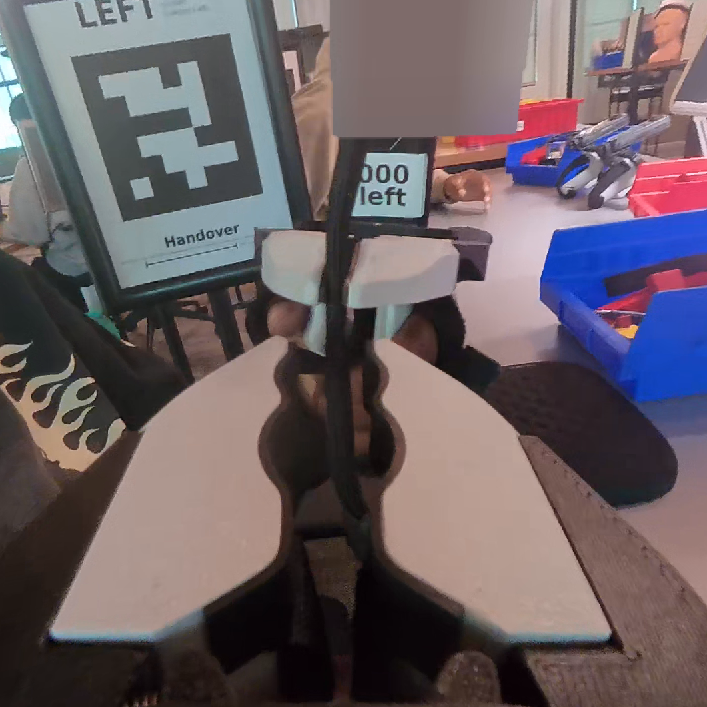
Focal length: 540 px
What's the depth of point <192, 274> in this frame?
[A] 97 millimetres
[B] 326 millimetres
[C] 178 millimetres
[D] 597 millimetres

[D] 597 millimetres

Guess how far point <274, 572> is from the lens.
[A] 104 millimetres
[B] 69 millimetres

[B] 69 millimetres

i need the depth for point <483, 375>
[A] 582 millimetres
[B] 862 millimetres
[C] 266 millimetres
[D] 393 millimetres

[C] 266 millimetres

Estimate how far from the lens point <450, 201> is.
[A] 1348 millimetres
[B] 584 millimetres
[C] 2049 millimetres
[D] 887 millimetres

[A] 1348 millimetres

